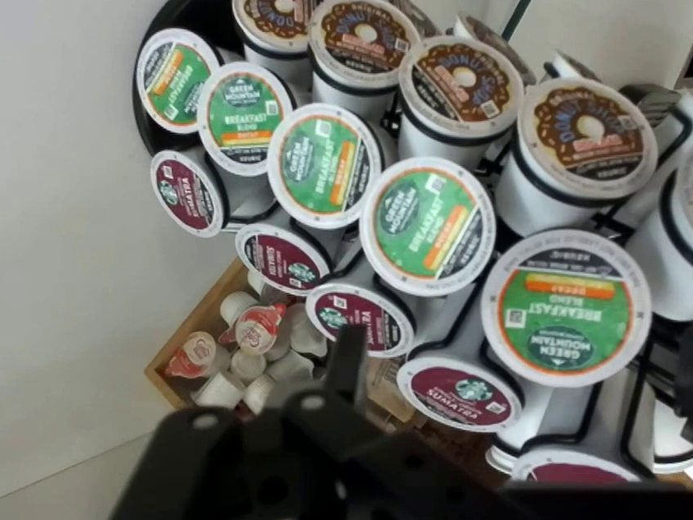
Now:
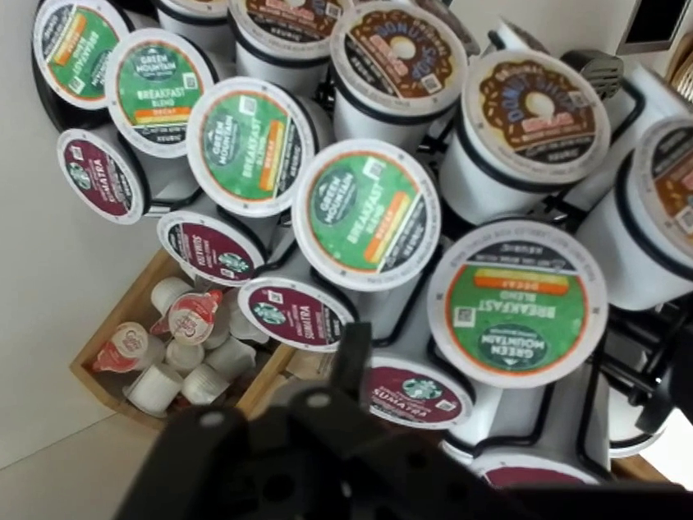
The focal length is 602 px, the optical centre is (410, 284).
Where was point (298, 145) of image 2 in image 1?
[366, 164]
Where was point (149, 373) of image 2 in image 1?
[215, 380]
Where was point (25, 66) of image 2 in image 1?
[126, 95]
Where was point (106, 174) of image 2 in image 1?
[192, 191]
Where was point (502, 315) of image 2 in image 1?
[551, 317]
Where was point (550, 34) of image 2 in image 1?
[607, 69]
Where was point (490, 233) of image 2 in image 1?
[541, 241]
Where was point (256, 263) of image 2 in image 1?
[322, 273]
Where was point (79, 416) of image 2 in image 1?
[149, 418]
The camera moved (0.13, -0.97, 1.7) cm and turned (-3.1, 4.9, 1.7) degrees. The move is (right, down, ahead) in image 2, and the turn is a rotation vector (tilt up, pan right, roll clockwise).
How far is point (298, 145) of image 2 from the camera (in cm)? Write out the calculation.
Same point in image 1: (366, 164)
Lens distortion: small
Without the rotation = (366, 164) rotated by (3.1, -4.9, -1.7) degrees = (309, 130)
Parallax in y = 130 - 145 = -15 px
Pixels from centre = 130 - 284 = -154 px
Depth = (focal length * move down - pixels from centre * move ahead) / parallax = (602 * (-0.97) - (-154) * 1.7) / (-15) = (-583.94 - (-261.8)) / (-15) = -322.14 / (-15) = 21.5 cm
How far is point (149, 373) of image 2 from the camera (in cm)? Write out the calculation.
Same point in image 1: (215, 380)
Lens distortion: small
Without the rotation = (215, 380) rotated by (3.1, -4.9, -1.7) degrees = (161, 356)
Parallax in y = 356 - 373 = -17 px
Pixels from centre = 356 - 284 = 72 px
Depth = (focal length * move down - pixels from centre * move ahead) / parallax = (602 * (-0.97) - 72 * 1.7) / (-17) = (-583.94 - 122.4) / (-17) = -706.34 / (-17) = 41.5 cm
